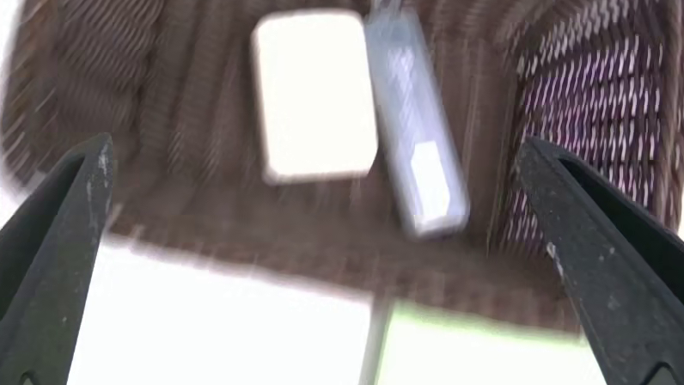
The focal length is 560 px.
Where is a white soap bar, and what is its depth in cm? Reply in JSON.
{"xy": [317, 116], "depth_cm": 31.5}
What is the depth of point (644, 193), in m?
0.261
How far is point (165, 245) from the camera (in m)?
0.229
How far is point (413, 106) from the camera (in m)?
0.321
